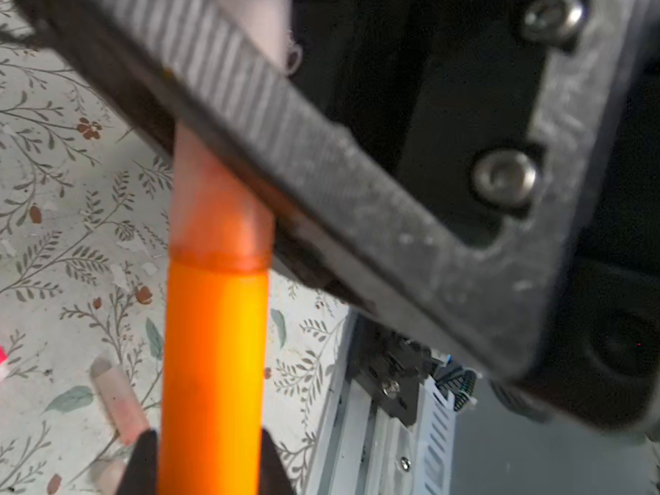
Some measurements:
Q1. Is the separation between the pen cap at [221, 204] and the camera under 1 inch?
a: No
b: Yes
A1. a

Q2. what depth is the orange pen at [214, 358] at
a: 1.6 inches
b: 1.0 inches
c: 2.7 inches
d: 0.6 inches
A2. c

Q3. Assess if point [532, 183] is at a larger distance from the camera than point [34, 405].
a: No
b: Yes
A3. a

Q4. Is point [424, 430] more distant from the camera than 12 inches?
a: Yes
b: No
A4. a

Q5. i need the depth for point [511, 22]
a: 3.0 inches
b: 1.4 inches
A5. a

